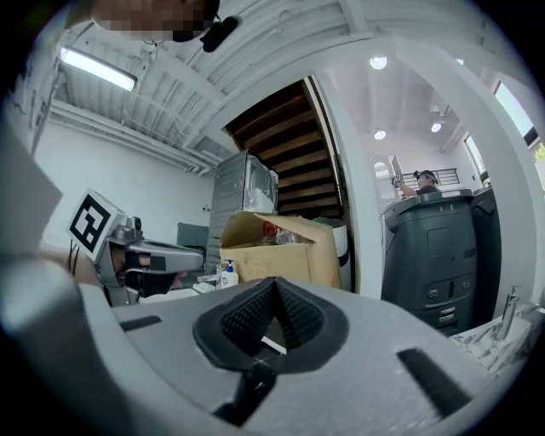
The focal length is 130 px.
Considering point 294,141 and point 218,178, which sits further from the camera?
point 294,141

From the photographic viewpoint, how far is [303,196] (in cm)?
219.7

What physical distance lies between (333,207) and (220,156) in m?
2.356

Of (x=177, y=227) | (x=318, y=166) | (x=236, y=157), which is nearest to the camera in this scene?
(x=236, y=157)

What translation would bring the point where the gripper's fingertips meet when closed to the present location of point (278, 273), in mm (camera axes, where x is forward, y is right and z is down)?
(328, 23, 159)

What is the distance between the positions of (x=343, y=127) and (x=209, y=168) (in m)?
2.554

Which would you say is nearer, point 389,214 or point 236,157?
point 389,214

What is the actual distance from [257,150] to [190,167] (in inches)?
62.14

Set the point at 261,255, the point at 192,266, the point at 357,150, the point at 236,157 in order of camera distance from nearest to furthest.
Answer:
the point at 192,266 → the point at 261,255 → the point at 357,150 → the point at 236,157

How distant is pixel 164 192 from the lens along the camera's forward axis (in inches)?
79.80

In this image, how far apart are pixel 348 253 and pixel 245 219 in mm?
1099

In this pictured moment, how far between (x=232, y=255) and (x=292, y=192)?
1911 mm

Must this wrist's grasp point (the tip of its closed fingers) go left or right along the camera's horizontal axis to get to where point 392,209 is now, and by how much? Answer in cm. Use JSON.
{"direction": "right", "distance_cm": 68.8}

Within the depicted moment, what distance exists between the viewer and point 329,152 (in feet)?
5.111

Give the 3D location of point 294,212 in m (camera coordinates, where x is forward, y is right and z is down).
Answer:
(2.574, 0.400, -0.044)

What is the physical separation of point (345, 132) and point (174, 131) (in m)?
2.650

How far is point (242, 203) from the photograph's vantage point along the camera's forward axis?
3.409ft

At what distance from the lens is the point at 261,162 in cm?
131.6

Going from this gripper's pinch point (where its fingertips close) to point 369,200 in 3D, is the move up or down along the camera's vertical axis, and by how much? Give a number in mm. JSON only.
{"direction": "up", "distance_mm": 118}

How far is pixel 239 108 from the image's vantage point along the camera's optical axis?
1283 mm

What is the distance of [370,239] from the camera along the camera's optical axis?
48.7cm

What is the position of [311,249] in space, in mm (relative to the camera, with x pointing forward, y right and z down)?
(389, 116, 109)

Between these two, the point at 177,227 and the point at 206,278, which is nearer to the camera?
the point at 206,278

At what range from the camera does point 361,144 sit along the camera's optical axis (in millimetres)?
563

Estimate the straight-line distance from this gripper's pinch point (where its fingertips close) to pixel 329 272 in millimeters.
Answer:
471

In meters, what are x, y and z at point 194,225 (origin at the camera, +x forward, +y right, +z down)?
(2.266, -1.556, 0.207)

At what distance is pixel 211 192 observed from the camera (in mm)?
2917
